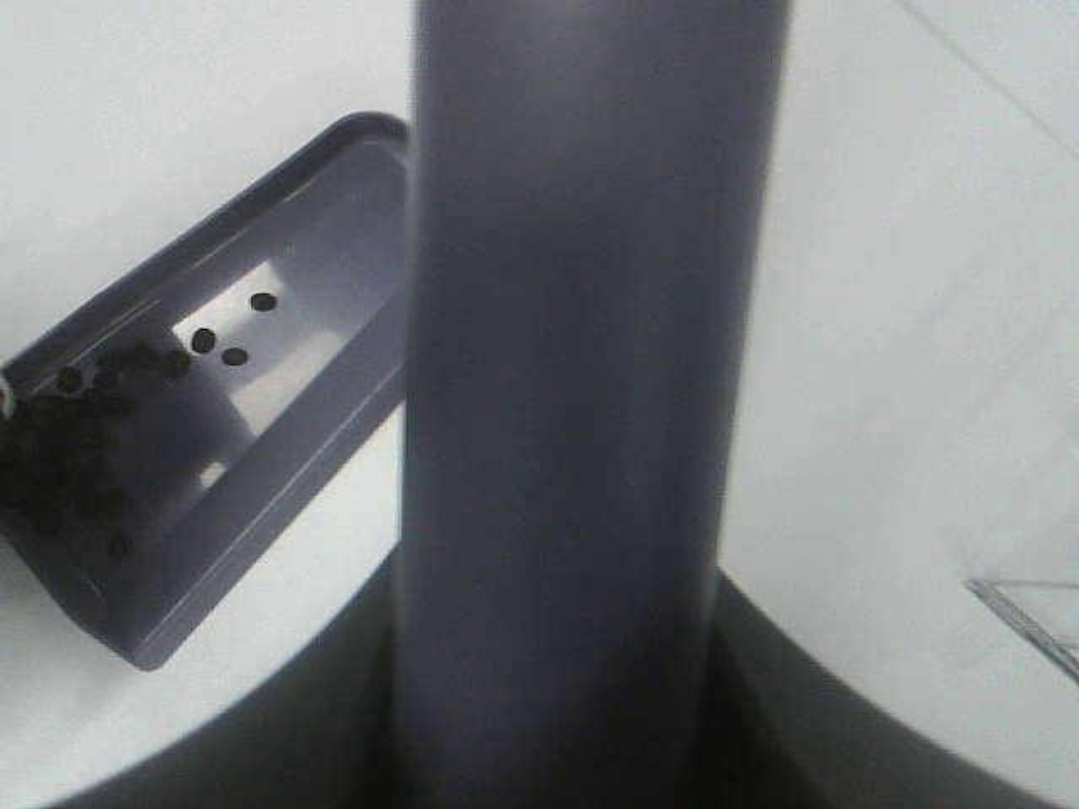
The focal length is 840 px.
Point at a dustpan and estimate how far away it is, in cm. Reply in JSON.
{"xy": [221, 439], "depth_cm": 32.5}
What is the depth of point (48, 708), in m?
0.306
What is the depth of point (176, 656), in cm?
31.2
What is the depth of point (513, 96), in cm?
6.7
